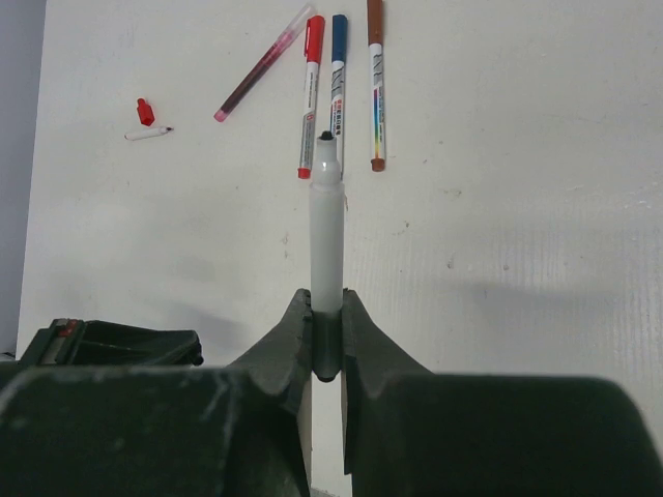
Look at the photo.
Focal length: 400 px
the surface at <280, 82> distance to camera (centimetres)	37.3
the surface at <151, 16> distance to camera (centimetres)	49.8
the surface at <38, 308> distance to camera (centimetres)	61.3
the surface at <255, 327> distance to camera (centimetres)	36.9
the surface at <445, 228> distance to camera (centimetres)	28.0
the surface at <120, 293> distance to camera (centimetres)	49.3
